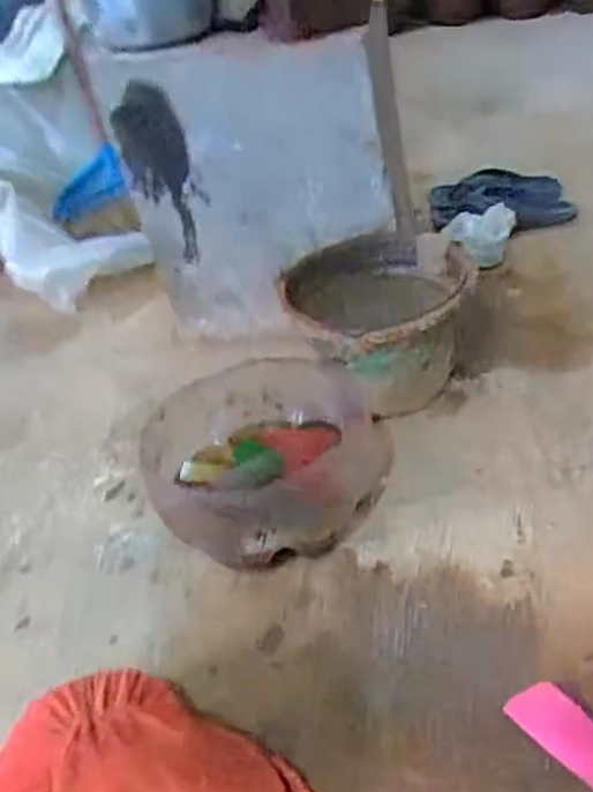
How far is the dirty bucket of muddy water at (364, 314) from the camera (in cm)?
101.3
